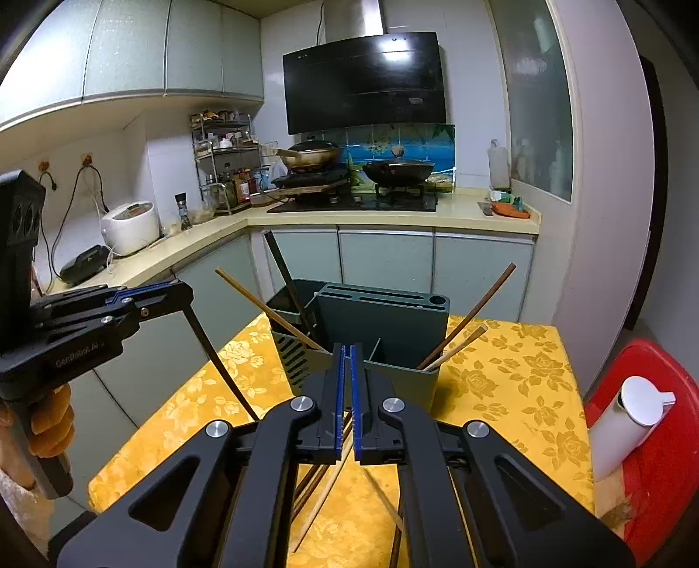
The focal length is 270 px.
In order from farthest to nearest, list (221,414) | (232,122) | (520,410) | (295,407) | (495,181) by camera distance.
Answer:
(232,122) → (495,181) → (221,414) → (520,410) → (295,407)

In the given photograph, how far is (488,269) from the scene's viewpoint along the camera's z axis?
89.5 cm

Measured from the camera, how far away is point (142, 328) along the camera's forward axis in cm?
67.8

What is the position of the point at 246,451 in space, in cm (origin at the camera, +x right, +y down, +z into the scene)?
(-3.0, 4.8, 6.4)

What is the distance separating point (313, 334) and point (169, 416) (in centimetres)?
29.9

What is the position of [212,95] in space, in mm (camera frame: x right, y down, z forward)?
(-686, -972, 980)

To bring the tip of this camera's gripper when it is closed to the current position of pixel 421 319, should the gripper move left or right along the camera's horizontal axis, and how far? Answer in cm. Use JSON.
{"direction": "right", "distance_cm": 8.0}

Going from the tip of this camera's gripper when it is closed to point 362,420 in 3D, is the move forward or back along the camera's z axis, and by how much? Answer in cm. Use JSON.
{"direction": "back", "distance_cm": 5.4}

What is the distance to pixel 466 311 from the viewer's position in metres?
1.00

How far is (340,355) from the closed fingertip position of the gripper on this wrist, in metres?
0.02

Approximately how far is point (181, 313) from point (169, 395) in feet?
1.04

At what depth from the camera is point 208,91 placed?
3.102 ft

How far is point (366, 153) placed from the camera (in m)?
1.36

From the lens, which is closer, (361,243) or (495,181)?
(361,243)

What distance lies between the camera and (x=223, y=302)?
3.490ft

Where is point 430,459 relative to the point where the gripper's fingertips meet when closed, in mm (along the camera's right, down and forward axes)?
(20, 7, -74)

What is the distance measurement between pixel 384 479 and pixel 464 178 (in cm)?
141.1

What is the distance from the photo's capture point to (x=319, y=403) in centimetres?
8.5

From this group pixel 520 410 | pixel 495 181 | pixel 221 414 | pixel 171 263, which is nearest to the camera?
pixel 520 410

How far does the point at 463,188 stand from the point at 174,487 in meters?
1.52

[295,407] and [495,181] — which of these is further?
[495,181]

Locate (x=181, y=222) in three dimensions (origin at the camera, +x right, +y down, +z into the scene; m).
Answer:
(-0.804, -0.311, 1.099)

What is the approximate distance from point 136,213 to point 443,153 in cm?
150.6

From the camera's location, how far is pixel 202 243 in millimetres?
905

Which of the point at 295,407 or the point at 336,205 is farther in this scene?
the point at 336,205

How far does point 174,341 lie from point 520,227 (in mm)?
1287

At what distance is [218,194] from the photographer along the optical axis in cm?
126.4
